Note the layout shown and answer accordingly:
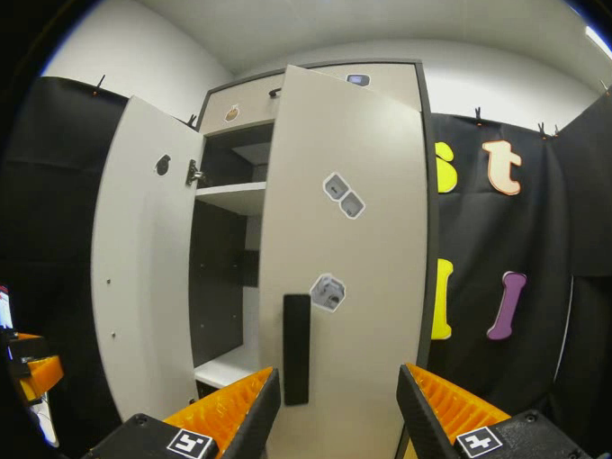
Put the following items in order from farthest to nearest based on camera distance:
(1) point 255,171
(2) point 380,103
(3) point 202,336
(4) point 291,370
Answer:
(1) point 255,171 > (3) point 202,336 > (2) point 380,103 > (4) point 291,370

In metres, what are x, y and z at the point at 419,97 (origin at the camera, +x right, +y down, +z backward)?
(0.214, -0.320, -0.448)

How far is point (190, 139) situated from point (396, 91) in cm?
46.8

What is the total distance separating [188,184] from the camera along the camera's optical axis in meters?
0.58

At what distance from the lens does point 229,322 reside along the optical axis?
732 mm

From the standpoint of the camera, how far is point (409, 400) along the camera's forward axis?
10.0 cm

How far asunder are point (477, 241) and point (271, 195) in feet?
2.97

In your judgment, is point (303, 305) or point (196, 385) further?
point (196, 385)

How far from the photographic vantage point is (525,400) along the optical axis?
652 mm

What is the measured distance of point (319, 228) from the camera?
36.0cm

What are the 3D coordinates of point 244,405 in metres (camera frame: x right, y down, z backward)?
(-0.031, 0.087, -0.095)

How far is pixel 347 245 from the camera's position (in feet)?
1.22

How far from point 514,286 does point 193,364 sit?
116.6 cm

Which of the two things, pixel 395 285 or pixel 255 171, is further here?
pixel 255 171

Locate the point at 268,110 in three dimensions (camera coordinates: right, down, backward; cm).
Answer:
(-9.0, -31.5, -55.6)

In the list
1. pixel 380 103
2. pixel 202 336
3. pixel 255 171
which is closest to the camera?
pixel 380 103

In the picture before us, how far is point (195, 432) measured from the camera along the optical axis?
0.221 ft

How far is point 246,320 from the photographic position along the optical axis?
0.82 metres

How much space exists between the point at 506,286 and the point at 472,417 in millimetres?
1066

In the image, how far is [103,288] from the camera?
1.177 ft

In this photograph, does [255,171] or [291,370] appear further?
[255,171]

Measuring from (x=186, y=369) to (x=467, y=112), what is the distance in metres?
1.59

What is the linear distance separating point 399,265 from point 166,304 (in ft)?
1.56
